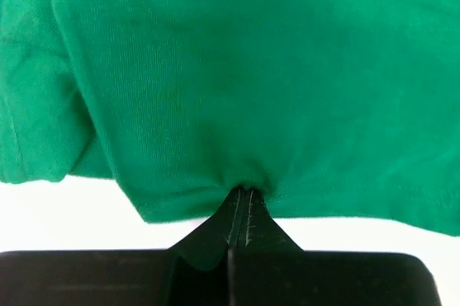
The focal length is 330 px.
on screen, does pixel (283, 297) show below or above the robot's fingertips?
Below.

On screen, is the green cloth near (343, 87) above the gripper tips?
Yes.

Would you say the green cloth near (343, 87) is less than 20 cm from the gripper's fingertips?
Yes.

